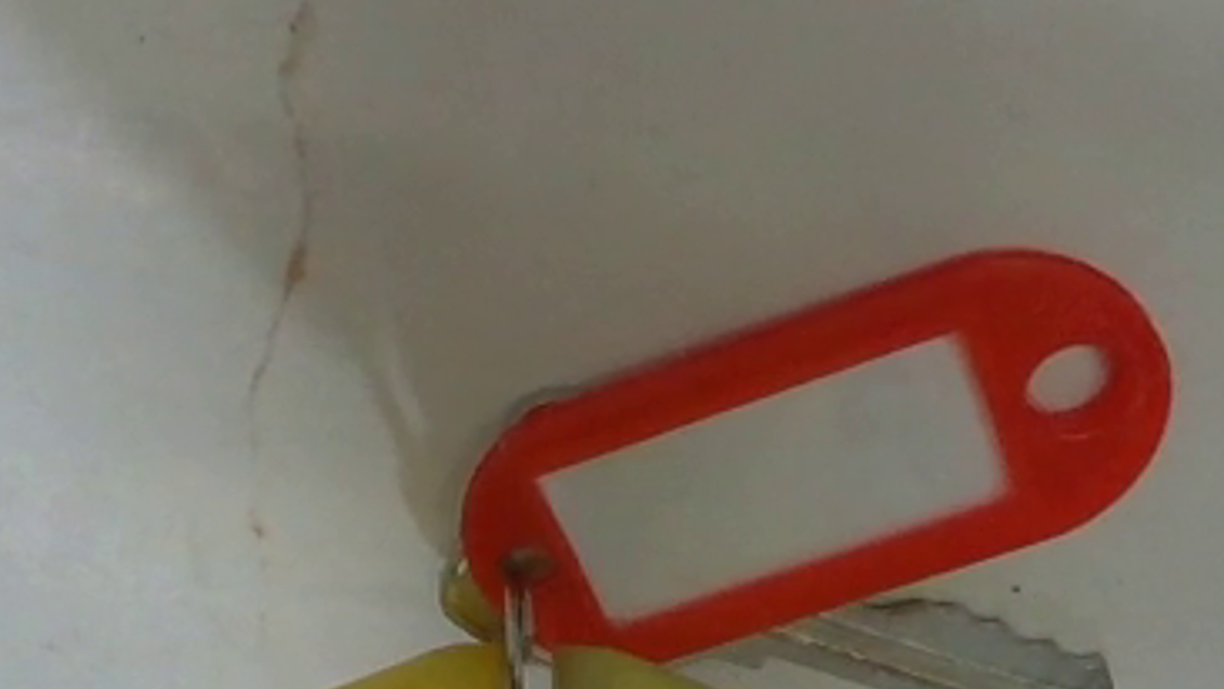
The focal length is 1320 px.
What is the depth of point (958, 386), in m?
0.088
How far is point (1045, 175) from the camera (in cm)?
8.2
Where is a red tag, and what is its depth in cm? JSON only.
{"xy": [894, 436], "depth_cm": 9.1}
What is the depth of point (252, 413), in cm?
9.5
